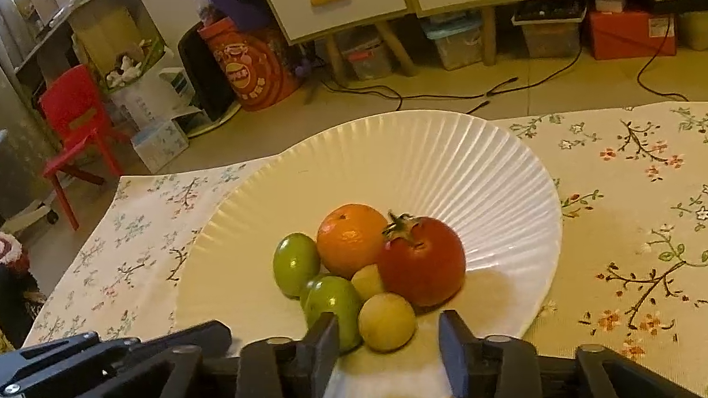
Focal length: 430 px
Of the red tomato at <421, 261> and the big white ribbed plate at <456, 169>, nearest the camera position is the red tomato.
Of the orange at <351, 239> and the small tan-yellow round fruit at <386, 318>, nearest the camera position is the small tan-yellow round fruit.
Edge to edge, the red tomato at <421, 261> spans 3.7 centimeters.
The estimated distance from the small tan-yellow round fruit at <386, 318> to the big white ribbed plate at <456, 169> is 10.4 centimeters.
